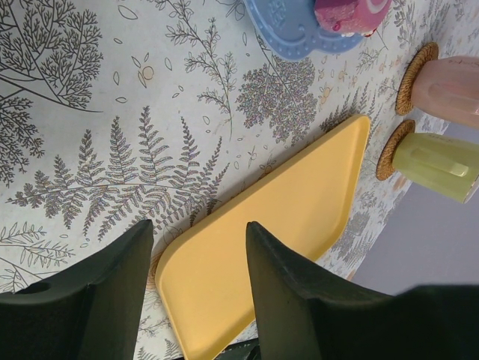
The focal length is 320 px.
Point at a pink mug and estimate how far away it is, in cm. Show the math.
Pixel: (465, 89)
Opposite edges: (462, 124), (474, 57)
Apparent size = sqrt((474 - 462)^2 + (124 - 57)^2) = 68 px
Actual size: about 7.9 cm
Depth = focal length * actual size / apparent size = 320 * 7.9 / 68 = 37.2 cm
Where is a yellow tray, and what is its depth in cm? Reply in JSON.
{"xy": [299, 202], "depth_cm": 37.5}
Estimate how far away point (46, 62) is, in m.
0.145
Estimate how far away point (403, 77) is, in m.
0.419
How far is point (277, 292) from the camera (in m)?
0.083
